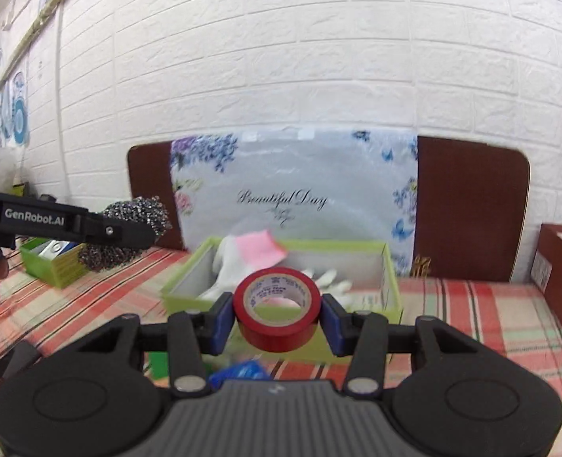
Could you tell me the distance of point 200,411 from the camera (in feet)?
0.156

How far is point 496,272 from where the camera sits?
420mm

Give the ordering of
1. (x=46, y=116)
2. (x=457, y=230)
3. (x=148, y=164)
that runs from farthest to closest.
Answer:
(x=46, y=116) > (x=148, y=164) > (x=457, y=230)

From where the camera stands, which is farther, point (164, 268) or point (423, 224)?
point (164, 268)

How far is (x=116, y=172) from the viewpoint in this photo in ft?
2.275

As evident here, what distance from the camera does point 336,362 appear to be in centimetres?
31.5

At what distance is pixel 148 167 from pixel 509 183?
73.0cm

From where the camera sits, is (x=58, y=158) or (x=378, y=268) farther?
(x=58, y=158)

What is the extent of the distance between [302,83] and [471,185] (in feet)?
1.087

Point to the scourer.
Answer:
[137, 213]

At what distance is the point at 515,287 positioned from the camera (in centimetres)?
38.3

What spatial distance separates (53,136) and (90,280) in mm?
642

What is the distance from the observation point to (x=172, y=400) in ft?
0.170

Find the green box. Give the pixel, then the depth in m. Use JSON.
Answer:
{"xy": [392, 288], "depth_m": 0.318}

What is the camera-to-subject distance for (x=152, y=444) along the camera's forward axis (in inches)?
1.45

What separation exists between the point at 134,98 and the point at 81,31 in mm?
383

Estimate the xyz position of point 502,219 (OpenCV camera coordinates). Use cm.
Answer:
(37.4, -1.5, 39.3)

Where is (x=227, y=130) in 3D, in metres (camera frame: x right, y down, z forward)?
(-0.103, -0.190, 0.543)

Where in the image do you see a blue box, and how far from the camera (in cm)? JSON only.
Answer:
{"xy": [240, 369], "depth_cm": 25.4}

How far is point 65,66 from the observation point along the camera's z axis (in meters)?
0.652
